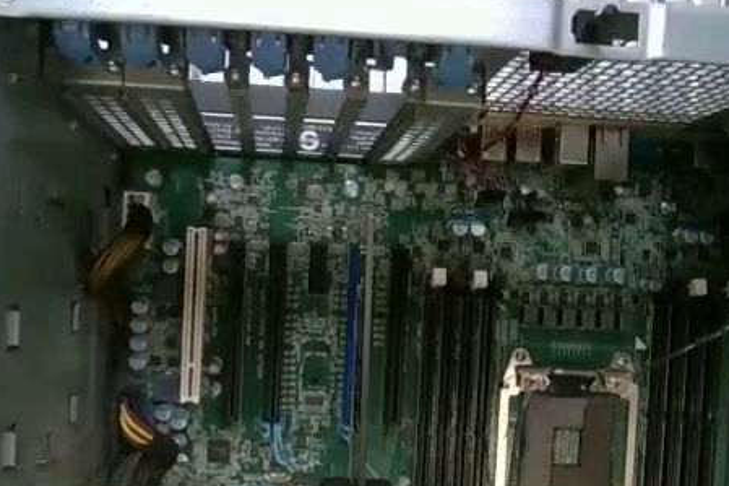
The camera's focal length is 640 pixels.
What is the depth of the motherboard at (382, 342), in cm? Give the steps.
Real size: about 28.1 cm
Opposite edges: (129, 333), (669, 354)
Size in the image = sqrt((669 - 129)^2 + (354 - 333)^2) = 540 px
Depth = focal length * real size / size in the image = 640 * 28.1 / 540 = 33.3 cm
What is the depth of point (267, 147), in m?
0.301
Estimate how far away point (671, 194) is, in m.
0.337
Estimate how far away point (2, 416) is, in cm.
19.3
